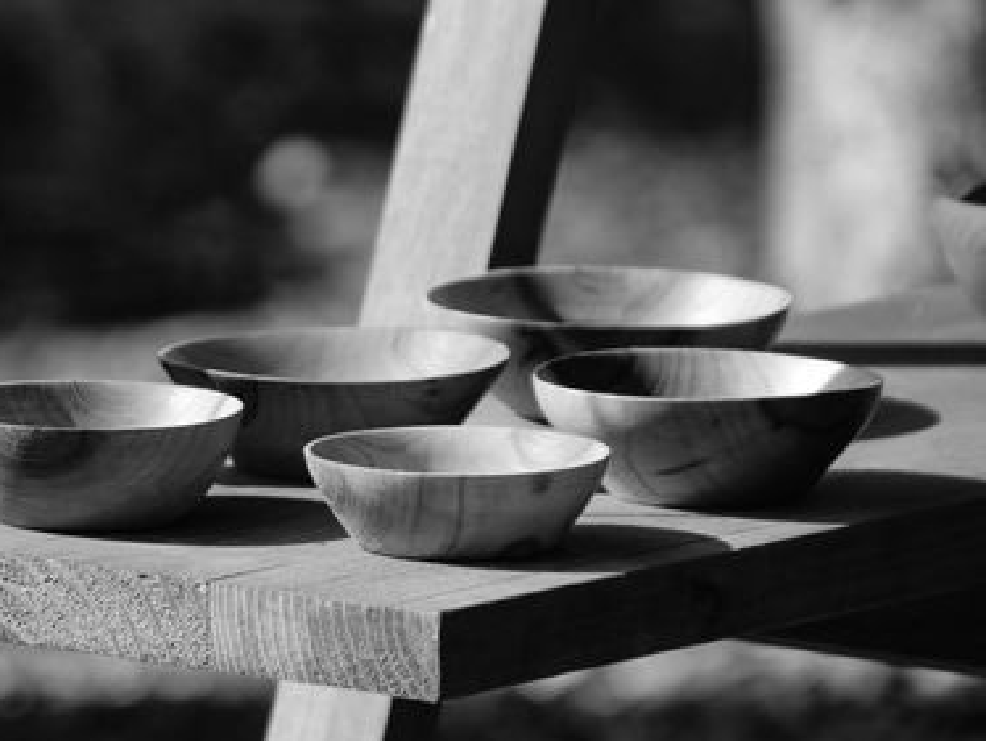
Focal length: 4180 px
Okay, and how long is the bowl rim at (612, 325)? 0.18 m
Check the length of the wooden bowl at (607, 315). 0.17 m
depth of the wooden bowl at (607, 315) 2.07 m
